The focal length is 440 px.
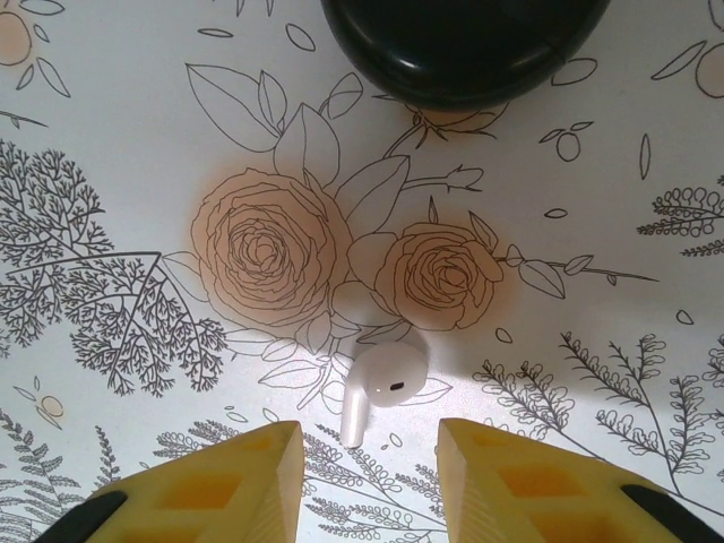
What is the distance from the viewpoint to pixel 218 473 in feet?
0.232

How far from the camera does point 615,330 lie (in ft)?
0.320

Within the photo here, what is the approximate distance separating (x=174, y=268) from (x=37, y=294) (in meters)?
0.046

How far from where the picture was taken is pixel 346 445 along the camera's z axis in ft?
0.380

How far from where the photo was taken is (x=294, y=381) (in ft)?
0.382

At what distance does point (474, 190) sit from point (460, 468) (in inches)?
2.16

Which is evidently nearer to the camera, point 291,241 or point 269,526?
point 269,526

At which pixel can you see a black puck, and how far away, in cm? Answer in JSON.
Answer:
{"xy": [464, 45], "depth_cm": 7.0}

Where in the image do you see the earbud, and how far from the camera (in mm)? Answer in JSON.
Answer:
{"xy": [382, 382], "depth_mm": 106}

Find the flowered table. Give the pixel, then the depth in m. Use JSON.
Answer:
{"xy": [102, 136], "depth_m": 0.106}

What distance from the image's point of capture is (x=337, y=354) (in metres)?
0.112

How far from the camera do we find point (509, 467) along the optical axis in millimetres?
71

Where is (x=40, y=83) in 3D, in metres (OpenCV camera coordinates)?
(-0.078, -0.045, 0.104)

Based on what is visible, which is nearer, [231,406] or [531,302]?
[531,302]

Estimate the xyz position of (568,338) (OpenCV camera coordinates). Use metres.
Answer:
(0.046, 0.015, 0.100)

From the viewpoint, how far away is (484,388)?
0.107m

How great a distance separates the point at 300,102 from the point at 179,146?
31mm

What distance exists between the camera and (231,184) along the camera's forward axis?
0.339ft

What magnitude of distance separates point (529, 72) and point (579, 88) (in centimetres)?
2.0

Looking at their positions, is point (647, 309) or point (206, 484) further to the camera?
point (647, 309)
